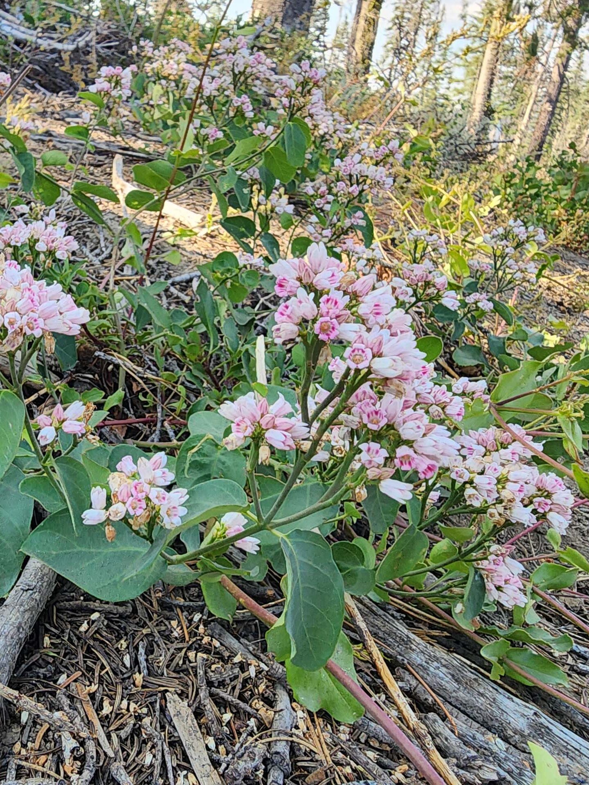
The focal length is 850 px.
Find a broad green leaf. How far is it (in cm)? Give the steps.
Pixel: (96, 557)
Endpoints: (30, 534), (158, 579)
Size in pixels = sqrt((158 - 30)^2 + (579 - 534)^2) = 136 px
Actual size ≈ 5.5 cm
Distance from the camera = focal length * actual size / size in pixels = 850 * 5.5 / 136 = 34.4 cm
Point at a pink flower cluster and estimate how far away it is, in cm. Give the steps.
Pixel: (374, 357)
Endpoints: (308, 249), (430, 477)
Size in pixels = sqrt((430 - 308)^2 + (477 - 249)^2) = 259 px
Actual size ≈ 10.3 cm
Distance from the camera = focal length * actual size / size in pixels = 850 * 10.3 / 259 = 33.8 cm
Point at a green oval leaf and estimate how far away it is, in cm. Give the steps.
Pixel: (312, 598)
Endpoints: (307, 532), (316, 669)
Size in pixels = sqrt((316 - 307)^2 + (669 - 532)^2) = 137 px
Actual size ≈ 5.4 cm
Distance from the camera = focal length * actual size / size in pixels = 850 * 5.4 / 137 = 33.5 cm
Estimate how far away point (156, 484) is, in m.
0.34
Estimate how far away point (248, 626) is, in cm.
47.0
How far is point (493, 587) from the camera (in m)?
0.42
